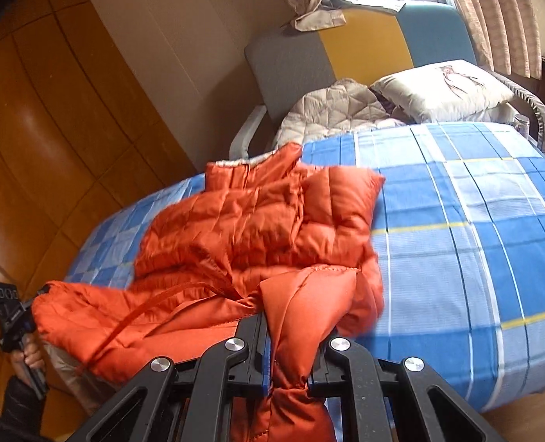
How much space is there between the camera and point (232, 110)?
56.03 inches

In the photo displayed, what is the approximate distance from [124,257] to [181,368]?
65.8 cm

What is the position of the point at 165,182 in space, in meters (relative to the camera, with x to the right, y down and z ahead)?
(-0.769, -0.283, 1.609)

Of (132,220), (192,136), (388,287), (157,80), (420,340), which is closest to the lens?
(420,340)

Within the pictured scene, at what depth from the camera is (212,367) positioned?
0.062 meters

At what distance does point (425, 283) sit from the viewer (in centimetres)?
22.6

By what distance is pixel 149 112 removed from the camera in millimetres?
1498

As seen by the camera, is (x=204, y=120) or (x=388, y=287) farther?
(x=204, y=120)

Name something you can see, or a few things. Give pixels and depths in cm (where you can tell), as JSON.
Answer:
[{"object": "white pillow", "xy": [443, 91], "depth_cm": 50.9}, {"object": "loose orange drawstring", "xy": [135, 312]}, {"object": "blue plaid bedspread", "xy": [482, 232], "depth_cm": 22.8}]

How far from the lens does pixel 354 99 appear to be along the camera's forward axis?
30.83 inches

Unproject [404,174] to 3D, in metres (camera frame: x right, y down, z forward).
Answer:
(0.219, -0.082, 0.356)

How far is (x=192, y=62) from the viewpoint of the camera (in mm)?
1220

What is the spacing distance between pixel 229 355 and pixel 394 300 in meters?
0.223

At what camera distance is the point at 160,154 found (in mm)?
1581

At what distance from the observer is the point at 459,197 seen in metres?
0.279

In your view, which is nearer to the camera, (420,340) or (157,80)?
(420,340)

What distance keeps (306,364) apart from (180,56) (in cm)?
168.0
